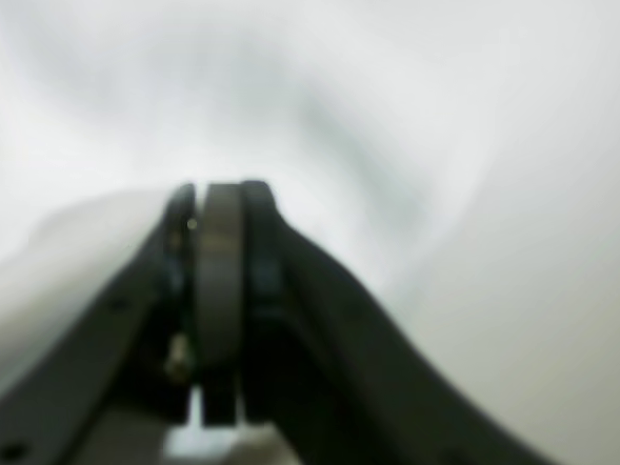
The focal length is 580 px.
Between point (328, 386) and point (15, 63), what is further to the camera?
point (15, 63)

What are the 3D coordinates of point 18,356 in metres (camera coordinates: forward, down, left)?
(0.140, 0.032, 0.076)

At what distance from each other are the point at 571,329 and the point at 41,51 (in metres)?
0.15

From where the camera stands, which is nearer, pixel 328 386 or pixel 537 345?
pixel 328 386

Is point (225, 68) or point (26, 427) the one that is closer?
point (26, 427)

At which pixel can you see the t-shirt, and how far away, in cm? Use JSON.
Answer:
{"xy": [62, 35], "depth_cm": 12.9}

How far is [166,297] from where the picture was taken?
90 millimetres

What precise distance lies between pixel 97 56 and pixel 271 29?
4.1cm

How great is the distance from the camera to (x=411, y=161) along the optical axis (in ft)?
0.48

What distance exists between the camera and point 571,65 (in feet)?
0.48

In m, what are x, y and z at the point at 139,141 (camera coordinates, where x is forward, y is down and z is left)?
(0.136, -0.022, 0.041)

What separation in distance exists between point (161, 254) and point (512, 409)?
0.11 m

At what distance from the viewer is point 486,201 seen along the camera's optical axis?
0.15 m

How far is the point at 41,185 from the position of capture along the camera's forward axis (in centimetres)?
13.4

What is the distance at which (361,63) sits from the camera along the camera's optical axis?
141 millimetres

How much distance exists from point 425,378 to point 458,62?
0.09m

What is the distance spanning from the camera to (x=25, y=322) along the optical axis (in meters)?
0.14

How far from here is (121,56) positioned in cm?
13.2
